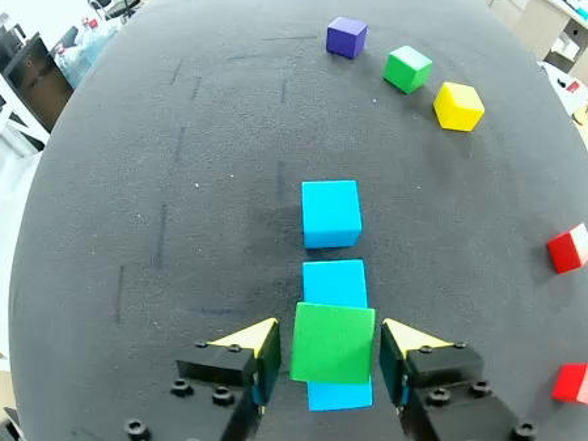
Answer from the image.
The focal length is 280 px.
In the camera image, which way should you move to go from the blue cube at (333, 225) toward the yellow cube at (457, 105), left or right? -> Right
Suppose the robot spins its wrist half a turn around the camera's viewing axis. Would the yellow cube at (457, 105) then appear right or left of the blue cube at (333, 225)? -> Left
